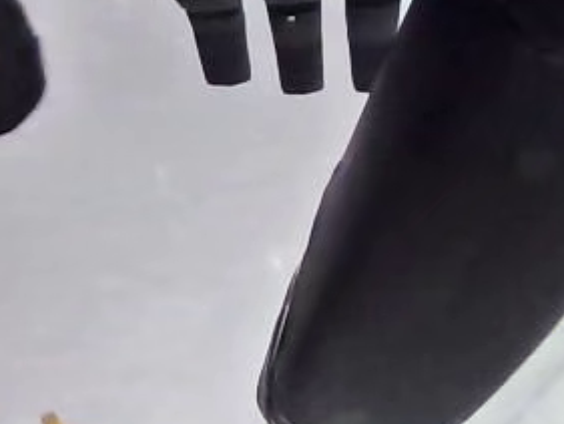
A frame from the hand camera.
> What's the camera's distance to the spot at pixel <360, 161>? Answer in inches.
2.9 in
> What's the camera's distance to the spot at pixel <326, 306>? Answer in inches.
3.3 in
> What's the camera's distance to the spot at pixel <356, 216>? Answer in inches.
2.9 in
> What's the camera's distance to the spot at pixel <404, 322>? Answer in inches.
3.1 in
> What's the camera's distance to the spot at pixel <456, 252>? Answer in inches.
2.7 in
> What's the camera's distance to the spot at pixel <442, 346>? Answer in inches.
3.1 in
